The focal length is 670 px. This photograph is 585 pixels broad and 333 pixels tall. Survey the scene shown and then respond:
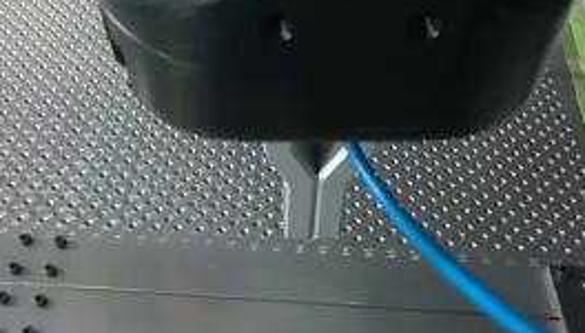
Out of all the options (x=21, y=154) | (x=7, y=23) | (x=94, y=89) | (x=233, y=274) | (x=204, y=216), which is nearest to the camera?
(x=233, y=274)

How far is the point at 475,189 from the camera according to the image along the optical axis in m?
0.64

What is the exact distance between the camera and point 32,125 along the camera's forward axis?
677mm

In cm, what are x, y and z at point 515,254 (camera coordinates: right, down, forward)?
(19.2, 7.6, 58.9)

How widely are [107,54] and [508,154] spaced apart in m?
0.45

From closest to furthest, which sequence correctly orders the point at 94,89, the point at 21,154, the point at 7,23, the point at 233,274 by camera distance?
1. the point at 233,274
2. the point at 21,154
3. the point at 94,89
4. the point at 7,23

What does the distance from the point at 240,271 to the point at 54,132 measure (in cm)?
25.7

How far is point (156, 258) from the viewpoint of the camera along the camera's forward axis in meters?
0.56

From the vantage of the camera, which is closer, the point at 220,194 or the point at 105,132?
the point at 220,194

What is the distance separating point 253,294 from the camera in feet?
1.79

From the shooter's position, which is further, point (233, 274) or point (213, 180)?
point (213, 180)

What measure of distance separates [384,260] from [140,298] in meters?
0.21

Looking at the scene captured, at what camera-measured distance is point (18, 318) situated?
515 millimetres

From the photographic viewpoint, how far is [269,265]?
1.860ft

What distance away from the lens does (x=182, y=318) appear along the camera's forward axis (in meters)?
0.52

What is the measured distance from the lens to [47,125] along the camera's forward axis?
678mm

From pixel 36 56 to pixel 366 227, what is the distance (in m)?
0.43

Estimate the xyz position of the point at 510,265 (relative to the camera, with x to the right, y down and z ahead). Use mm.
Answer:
(186, 84, 581)

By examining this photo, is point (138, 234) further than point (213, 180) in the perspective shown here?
No

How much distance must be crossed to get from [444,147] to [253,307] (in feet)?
0.88

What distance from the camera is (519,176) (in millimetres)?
659

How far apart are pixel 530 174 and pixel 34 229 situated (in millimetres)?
465

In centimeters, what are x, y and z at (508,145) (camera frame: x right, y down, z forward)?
(21.6, -2.1, 69.0)
